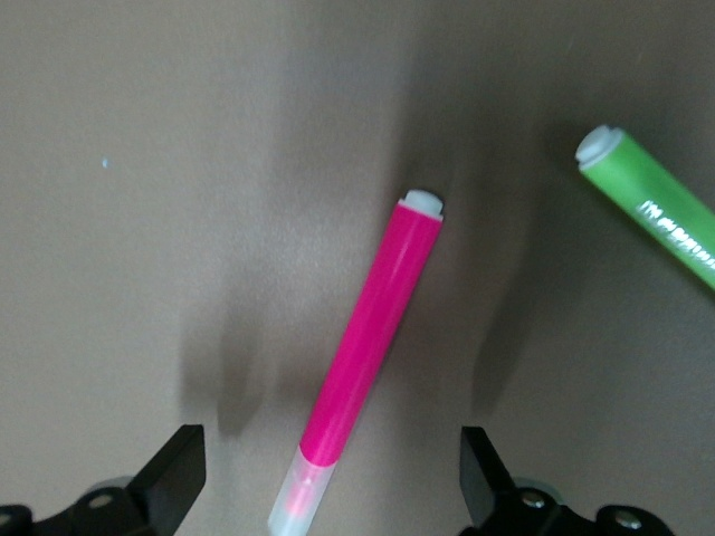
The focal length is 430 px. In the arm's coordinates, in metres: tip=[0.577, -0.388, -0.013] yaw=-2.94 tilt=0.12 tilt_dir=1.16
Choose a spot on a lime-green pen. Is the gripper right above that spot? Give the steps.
Lime-green pen: pixel (659, 212)
Where the gripper would land: (333, 436)
Offset right in the image ≈ 0.100 m
Offset up in the image ≈ 0.084 m
Image right, in the arm's axes = (cos(yaw), sin(yaw)) = (cos(-2.94), sin(-2.94)) = (-0.980, -0.200)
Image up, in the arm's axes = (-sin(yaw), cos(yaw)) = (0.200, -0.980)
Move = offset right × image right + offset up × image up = 0.100 × (-0.980, -0.200) + 0.084 × (0.200, -0.980) = (-0.081, -0.102) m
Target = tip + move = (0.577, -0.388) + (-0.081, -0.102) = (0.496, -0.490) m
Distance to move = √((-0.081)² + (-0.102)²) = 0.130 m
Lined up (within 0.02 m)? 0.130 ≥ 0.02, so no
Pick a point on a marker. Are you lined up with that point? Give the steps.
Marker: pixel (374, 346)
Where the gripper would land: (333, 436)
Offset right in the image ≈ 0.017 m
Offset up in the image ≈ 0.042 m
Image right, in the arm's axes = (cos(yaw), sin(yaw)) = (cos(-2.94), sin(-2.94)) = (-0.980, -0.200)
Image up, in the arm's axes = (-sin(yaw), cos(yaw)) = (0.200, -0.980)
Move = offset right × image right + offset up × image up = 0.017 × (-0.980, -0.200) + 0.042 × (0.200, -0.980) = (-0.008, -0.045) m
Target = tip + move = (0.577, -0.388) + (-0.008, -0.045) = (0.569, -0.433) m
Distance to move = √((-0.008)² + (-0.045)²) = 0.046 m
Lined up (within 0.02 m)? 0.046 ≥ 0.02, so no
